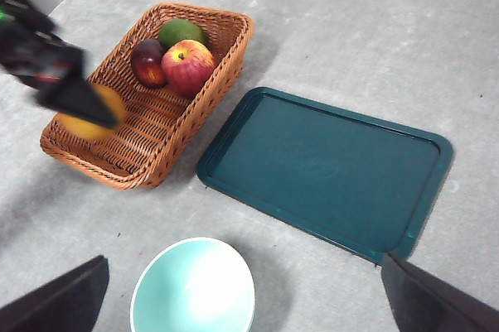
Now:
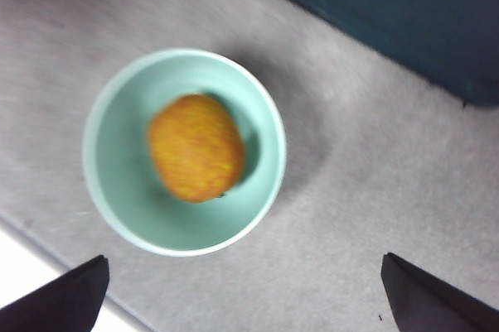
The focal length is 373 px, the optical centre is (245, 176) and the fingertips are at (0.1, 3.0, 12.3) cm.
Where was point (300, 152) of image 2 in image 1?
[273, 305]
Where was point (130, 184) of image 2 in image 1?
[154, 329]
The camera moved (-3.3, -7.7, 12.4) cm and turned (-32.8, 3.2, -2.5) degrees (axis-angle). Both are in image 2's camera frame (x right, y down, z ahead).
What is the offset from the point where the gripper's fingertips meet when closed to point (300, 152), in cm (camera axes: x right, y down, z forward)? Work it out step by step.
Match in image 1: (273, 305)
Lens distortion: small
Without the rotation = (273, 305) rotated by (32.8, -3.2, 2.5) degrees = (250, 86)
Parallax in y = 86 − 152 = -66 px
Pixels from centre = 86 − 176 = -90 px
Depth = (focal length × move down − pixels from centre × move ahead) ÷ parallax = (373 × (-7.7) − (-90) × 12.4) ÷ (-66) = (-2872.1 − (-1116)) ÷ (-66) = -1756.1 ÷ (-66) = 26.6 cm
Right of the camera = (x − centre x) × depth ÷ focal length = (300 − 245) × 26.6 ÷ 373 = 3.9 cm
Down from the camera = (y − centre y) × depth ÷ focal length = (152 − 176) × 26.6 ÷ 373 = -1.7 cm
Offset = (right, down, depth) − fingertips = (3.9, -1.7, 26.6) − (0.1, 3.0, 12.3) = (3.8, -4.7, 14.3) cm
Would closing now pinch that exact spot? no
